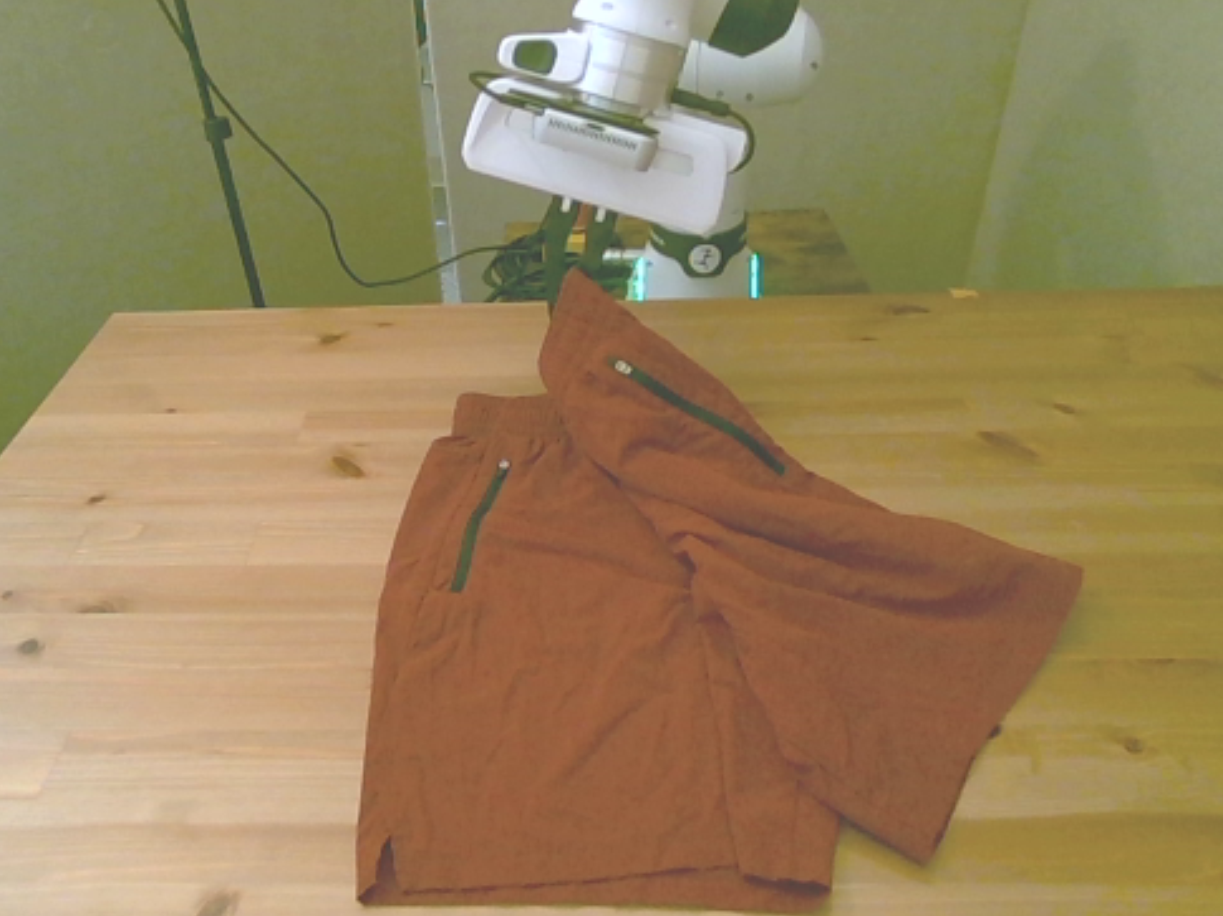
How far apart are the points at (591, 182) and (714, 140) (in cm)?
9.6
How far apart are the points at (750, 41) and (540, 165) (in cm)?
19.3
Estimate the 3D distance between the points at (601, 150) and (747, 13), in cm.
15.7
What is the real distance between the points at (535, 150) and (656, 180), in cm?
9.4
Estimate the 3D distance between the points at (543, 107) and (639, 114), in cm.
7.1
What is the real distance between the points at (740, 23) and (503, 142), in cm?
20.5
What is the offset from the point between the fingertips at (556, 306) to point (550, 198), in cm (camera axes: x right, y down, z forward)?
-0.4, -8.1, -4.0
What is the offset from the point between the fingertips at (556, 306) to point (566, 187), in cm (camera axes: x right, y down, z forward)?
0.7, -8.6, -5.1
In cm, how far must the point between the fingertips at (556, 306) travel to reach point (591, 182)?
10.9
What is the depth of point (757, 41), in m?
0.78
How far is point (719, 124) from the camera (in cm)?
72.8
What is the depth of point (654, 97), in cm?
70.7
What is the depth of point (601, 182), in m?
0.74
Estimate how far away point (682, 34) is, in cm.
70.2
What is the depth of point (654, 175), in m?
0.73
